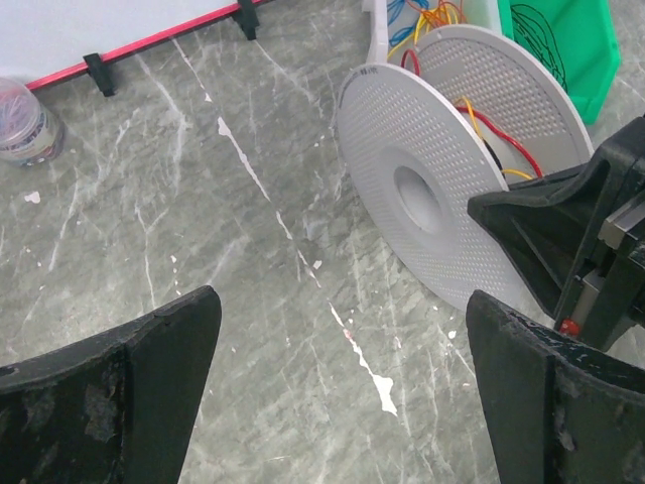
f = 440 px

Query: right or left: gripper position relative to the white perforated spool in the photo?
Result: left
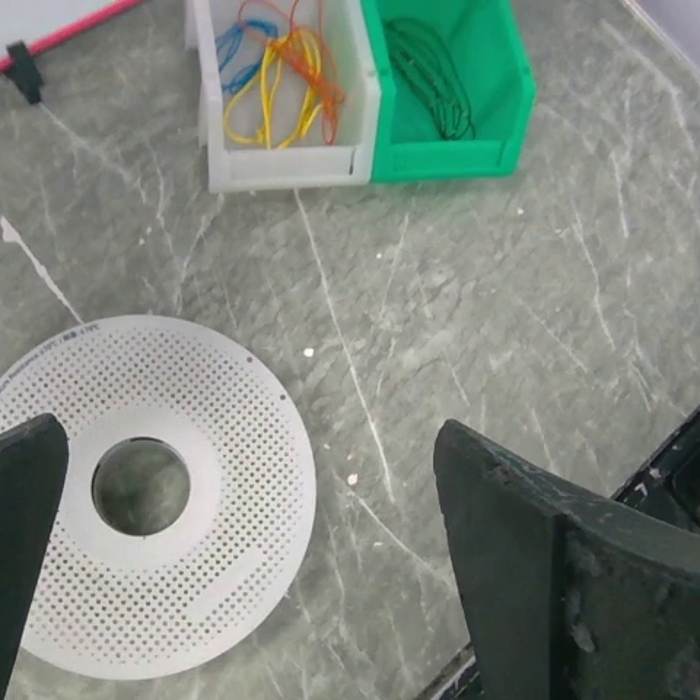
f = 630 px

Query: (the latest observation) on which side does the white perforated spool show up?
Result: left
